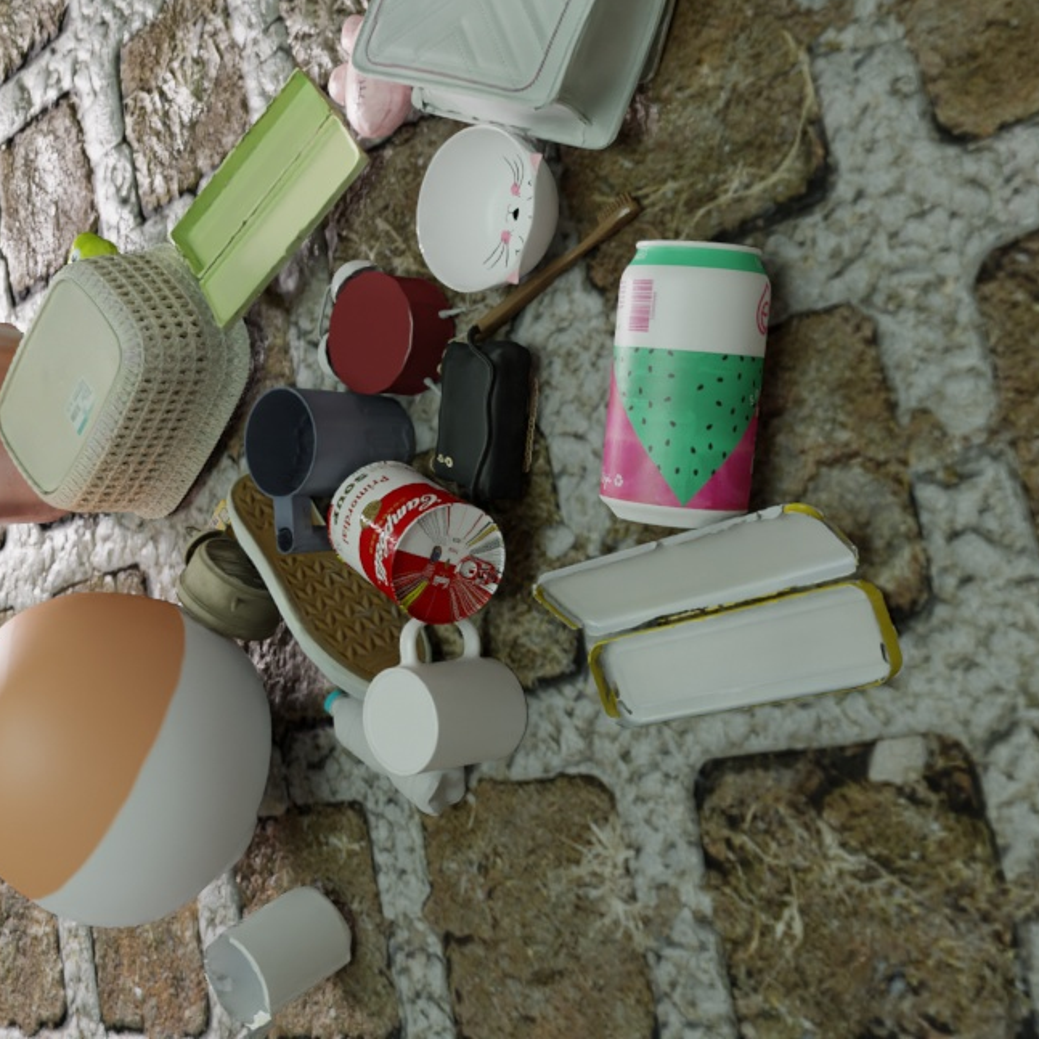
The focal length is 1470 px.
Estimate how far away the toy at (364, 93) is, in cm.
112.5
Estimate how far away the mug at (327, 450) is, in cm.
111.4
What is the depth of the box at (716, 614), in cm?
89.1
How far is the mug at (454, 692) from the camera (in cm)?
103.5
